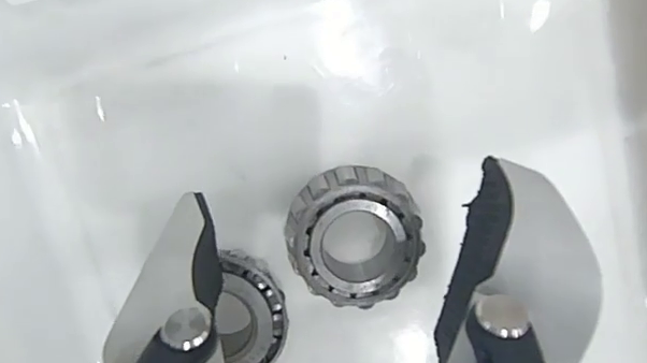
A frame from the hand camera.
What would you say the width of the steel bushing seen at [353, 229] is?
3.6 cm

